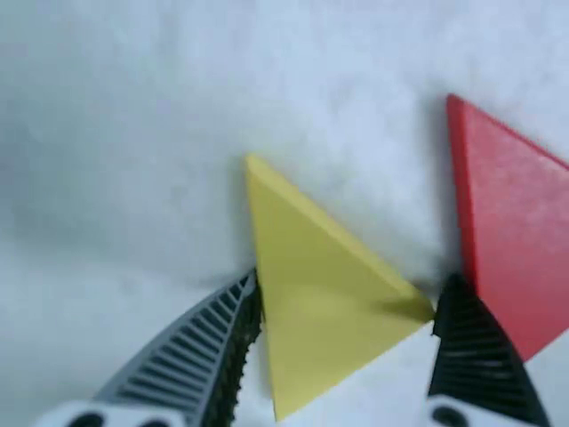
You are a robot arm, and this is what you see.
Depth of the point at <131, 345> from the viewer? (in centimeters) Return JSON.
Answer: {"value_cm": 13.1}
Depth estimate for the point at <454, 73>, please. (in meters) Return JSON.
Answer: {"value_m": 0.088}
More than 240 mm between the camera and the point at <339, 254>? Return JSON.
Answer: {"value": false}
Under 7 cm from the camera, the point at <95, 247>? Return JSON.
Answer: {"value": false}
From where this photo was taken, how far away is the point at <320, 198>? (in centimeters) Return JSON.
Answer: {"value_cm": 10.4}
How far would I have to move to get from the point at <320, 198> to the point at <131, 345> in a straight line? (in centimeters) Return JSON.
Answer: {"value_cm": 8.0}
